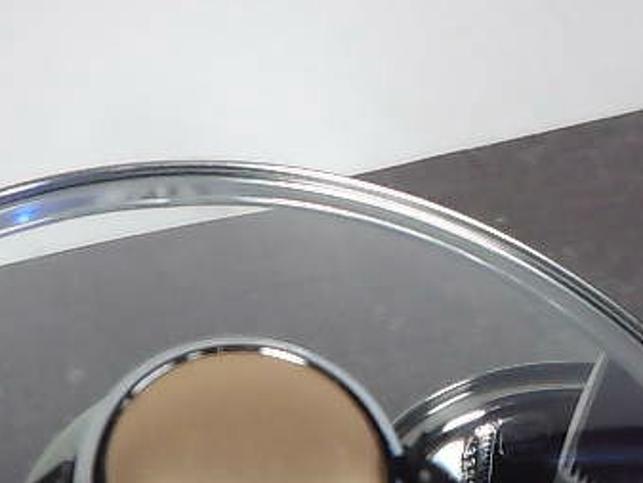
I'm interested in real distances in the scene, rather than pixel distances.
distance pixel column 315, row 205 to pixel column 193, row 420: 106 millimeters
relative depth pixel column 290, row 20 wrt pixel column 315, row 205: 597 millimeters
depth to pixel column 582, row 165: 908 millimeters
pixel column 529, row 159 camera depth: 928 millimeters
